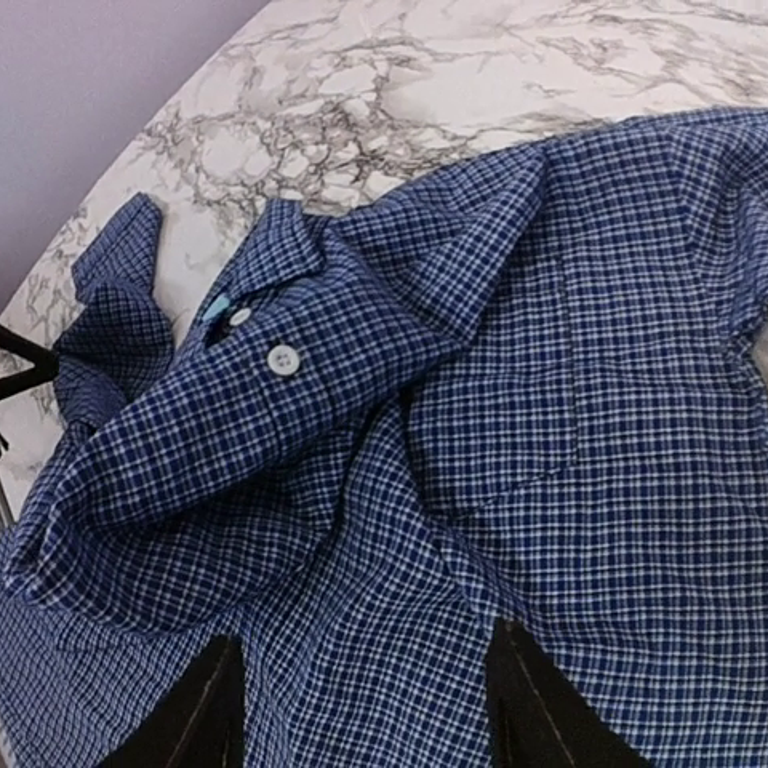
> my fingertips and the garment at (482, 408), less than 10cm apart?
No
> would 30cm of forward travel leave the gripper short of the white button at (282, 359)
No
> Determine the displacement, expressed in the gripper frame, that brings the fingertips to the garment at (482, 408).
5.7cm right, 3.0cm down and 15.1cm forward
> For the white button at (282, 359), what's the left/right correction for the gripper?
2.9cm left
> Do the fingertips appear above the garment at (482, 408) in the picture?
No
